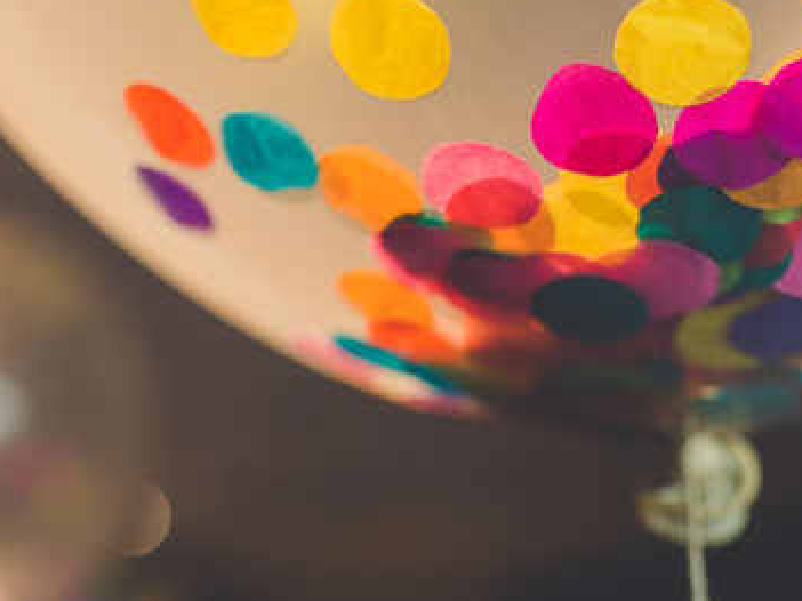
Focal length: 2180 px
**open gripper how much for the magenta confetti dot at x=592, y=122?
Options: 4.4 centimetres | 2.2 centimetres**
2.2 centimetres

